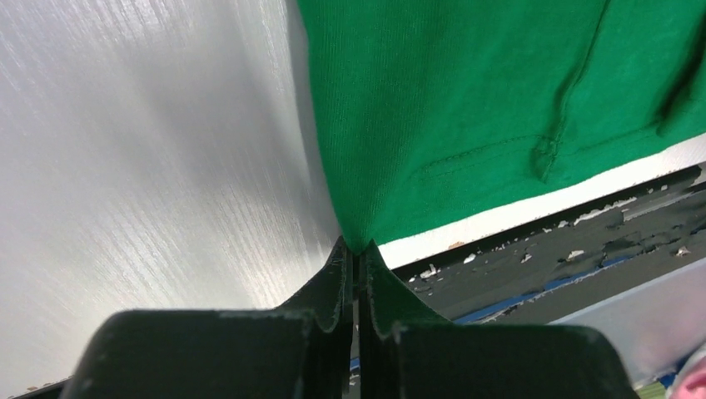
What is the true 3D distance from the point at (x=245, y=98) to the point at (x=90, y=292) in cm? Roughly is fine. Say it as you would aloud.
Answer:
Nine centimetres.
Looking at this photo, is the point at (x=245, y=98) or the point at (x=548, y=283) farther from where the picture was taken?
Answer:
The point at (x=548, y=283).
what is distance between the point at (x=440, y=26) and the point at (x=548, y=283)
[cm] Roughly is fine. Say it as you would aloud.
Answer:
Twenty centimetres.
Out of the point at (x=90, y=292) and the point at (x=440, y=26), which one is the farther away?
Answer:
The point at (x=90, y=292).
